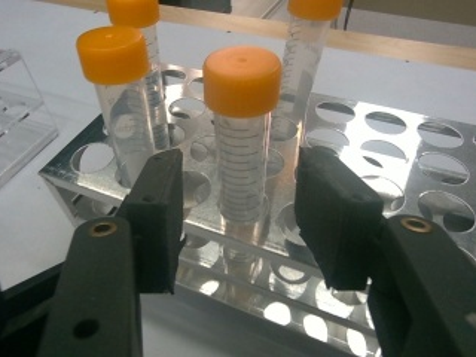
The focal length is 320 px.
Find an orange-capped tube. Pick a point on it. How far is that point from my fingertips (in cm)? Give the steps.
Where the fingertips would meet: at (242, 197), depth ≈ 11.2 cm
Orange-capped tube: at (241, 69), depth ≈ 8.2 cm
Forward = object depth − fingertip depth = 8.2 − 11.2 = -3.0 cm
Right of the fingertips ≈ -0.3 cm
Down from the fingertips ≈ -3.4 cm
Straight-line distance = √(forward² + right² + down²) = √((-3.0)² + (-0.3)² + (-3.4)²) = 4.5 cm
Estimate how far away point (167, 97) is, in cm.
17.0
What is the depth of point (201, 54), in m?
0.355
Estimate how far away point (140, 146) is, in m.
0.121
